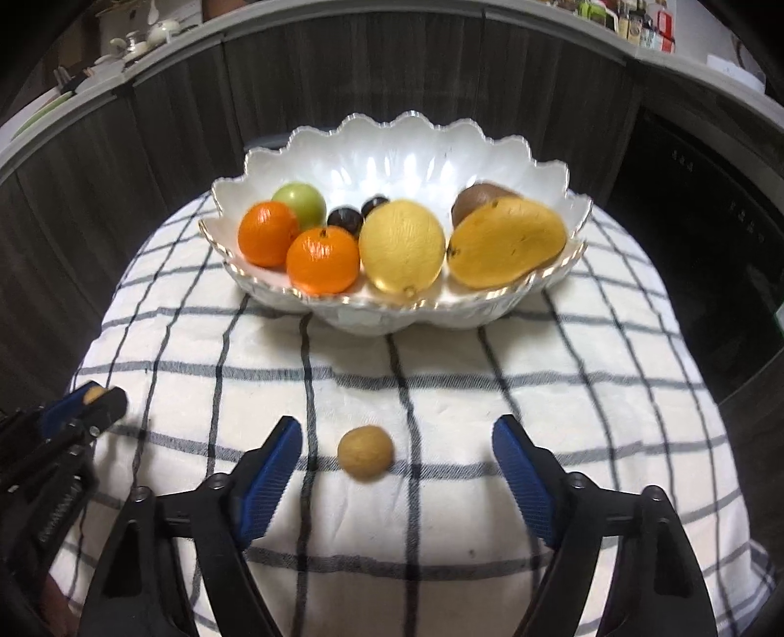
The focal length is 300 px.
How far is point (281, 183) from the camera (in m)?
0.245
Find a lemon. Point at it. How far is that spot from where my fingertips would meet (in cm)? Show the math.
Where the fingertips would meet: pixel (399, 420), depth ≈ 12.9 cm
Lemon: pixel (402, 252), depth ≈ 16.3 cm
Ahead = object depth - fingertip depth = 16.3 - 12.9 = 3.4 cm
Right of the fingertips ≈ 0.2 cm
Down from the fingertips ≈ -8.3 cm
Distance = sqrt(ahead^2 + right^2 + down^2) = sqrt(3.4^2 + 0.2^2 + (-8.3)^2) = 9.0 cm
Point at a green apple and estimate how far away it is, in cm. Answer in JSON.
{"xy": [301, 199], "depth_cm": 20.0}
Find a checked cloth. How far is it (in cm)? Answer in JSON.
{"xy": [441, 392], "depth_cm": 16.6}
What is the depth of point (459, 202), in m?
0.200
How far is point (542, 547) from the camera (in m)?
0.112
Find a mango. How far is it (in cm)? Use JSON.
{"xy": [504, 242], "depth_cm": 15.9}
